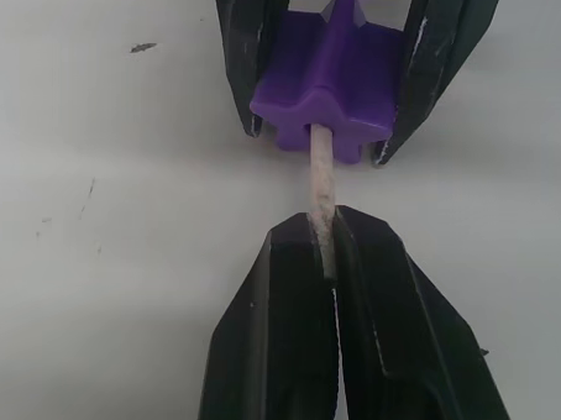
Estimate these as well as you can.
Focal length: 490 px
the point at (27, 245) distance from lens (cm): 12.0
range the point at (27, 245) to the purple block at (335, 75) (cm): 8.5
the purple block at (335, 75) vs the point at (156, 71) farther: point at (156, 71)
the point at (108, 404) camera range (cm): 10.4
